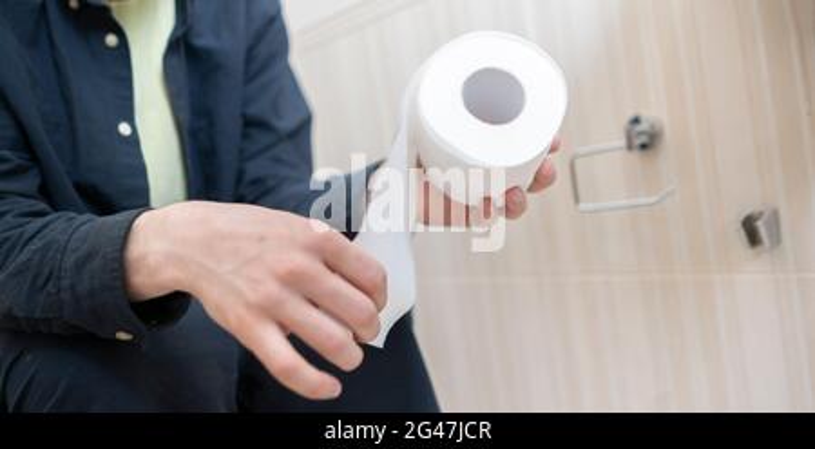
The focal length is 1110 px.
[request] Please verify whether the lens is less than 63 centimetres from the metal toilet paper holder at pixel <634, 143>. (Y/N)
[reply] N
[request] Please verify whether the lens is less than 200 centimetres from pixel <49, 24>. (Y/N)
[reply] Y
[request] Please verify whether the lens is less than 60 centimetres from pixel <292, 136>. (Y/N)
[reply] N
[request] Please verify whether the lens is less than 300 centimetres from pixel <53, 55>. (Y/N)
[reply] Y
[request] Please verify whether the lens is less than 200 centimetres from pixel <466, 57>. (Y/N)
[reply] Y
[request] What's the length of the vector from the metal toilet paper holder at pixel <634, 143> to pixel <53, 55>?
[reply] approx. 65.5 centimetres
